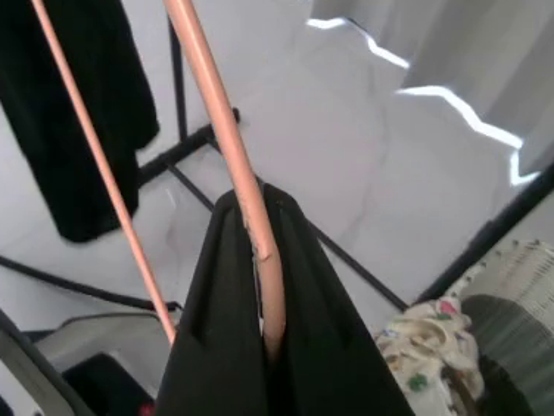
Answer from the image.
Question: distance camera the point at x=351, y=171
Answer: 1.39 m

Question: Range to the point at x=230, y=74?
Answer: 1.52 m

Question: How far apart, point to point, are the point at x=349, y=244 and the point at x=351, y=171?
Answer: 0.23 m

